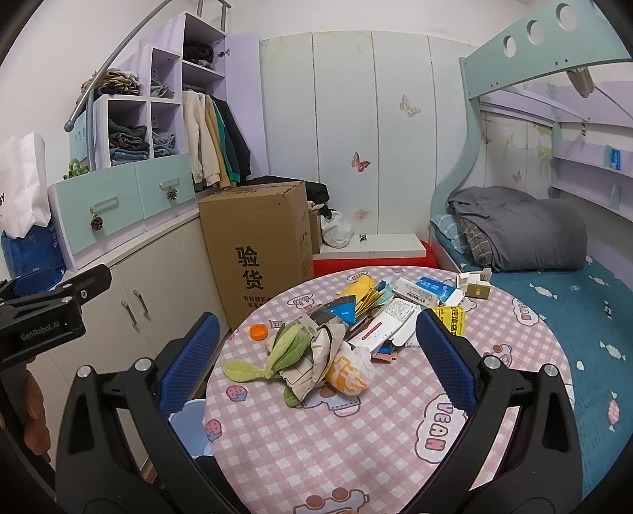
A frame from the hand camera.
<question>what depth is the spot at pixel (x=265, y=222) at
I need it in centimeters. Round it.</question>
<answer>99 centimeters</answer>
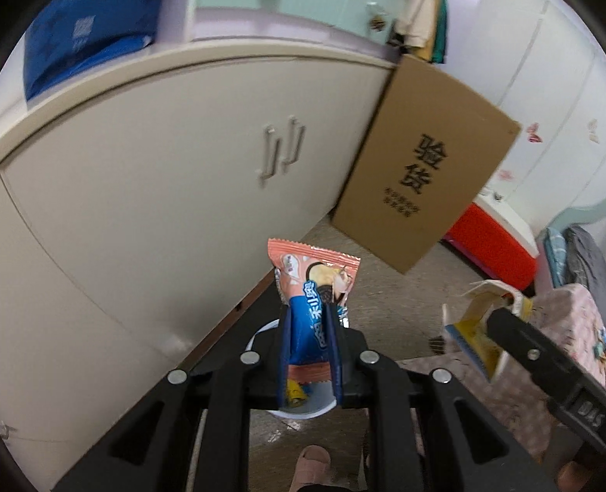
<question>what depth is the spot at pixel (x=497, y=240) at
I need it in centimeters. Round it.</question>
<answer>97 centimeters</answer>
